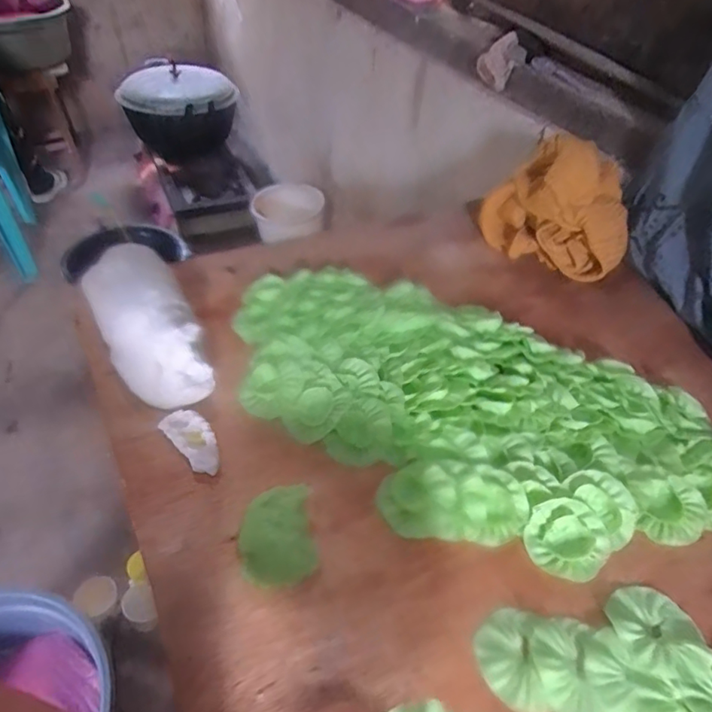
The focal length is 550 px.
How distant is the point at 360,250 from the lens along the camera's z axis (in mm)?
817

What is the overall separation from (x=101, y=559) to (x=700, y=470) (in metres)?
1.16

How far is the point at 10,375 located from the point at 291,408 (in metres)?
1.29

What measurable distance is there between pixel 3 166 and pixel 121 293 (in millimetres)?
1606

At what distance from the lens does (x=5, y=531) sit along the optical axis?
1.19 meters

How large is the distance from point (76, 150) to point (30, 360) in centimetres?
112.4

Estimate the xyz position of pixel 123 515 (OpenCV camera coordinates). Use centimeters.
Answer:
(-53.4, 36.6, 124.9)

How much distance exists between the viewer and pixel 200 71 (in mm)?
2095

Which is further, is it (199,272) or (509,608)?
(199,272)

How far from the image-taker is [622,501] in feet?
1.62

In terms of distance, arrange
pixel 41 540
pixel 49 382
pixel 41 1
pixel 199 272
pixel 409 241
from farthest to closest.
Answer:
1. pixel 41 1
2. pixel 49 382
3. pixel 41 540
4. pixel 409 241
5. pixel 199 272

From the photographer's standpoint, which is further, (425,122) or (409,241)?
(425,122)

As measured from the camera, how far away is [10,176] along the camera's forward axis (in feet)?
6.11

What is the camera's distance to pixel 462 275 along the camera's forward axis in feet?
2.50

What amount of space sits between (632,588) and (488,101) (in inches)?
34.02

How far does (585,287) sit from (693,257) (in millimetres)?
130

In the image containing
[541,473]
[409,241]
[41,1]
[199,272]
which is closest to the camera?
[541,473]

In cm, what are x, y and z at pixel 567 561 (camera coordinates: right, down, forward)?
(18.0, 17.5, 46.5)

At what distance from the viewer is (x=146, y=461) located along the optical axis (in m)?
0.52

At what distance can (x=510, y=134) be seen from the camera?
98.6 centimetres

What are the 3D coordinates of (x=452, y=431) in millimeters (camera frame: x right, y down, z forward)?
(96, 75, 543)

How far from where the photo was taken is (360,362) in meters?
0.60
